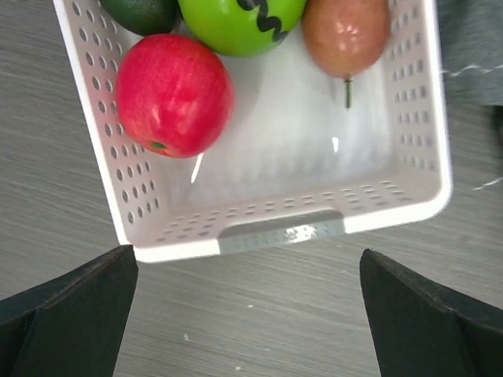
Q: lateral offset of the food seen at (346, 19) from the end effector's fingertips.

Right: 5.8 cm.

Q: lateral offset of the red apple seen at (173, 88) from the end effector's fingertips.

Left: 4.6 cm.

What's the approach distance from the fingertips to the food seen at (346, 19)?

15.5 cm.

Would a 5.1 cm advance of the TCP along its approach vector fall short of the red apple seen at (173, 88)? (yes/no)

Yes.

